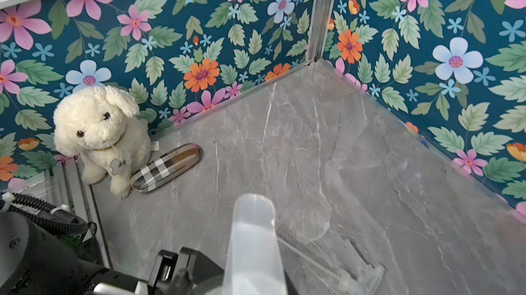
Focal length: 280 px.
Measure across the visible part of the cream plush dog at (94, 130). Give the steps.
Real size: about 21.9 cm
Edges: (56, 107), (147, 162)
Apparent size = sqrt((147 - 56)^2 + (162 - 107)^2) = 106 px
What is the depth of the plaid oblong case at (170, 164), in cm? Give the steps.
Real size: about 16.6 cm
Edges: (133, 188), (199, 147)
Apparent size = sqrt((199 - 133)^2 + (188 - 147)^2) = 78 px
Depth = focal length * real size / apparent size = 280 * 16.6 / 78 = 59.6 cm
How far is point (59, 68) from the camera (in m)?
0.55
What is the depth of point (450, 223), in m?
0.54
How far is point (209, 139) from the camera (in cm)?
71.4
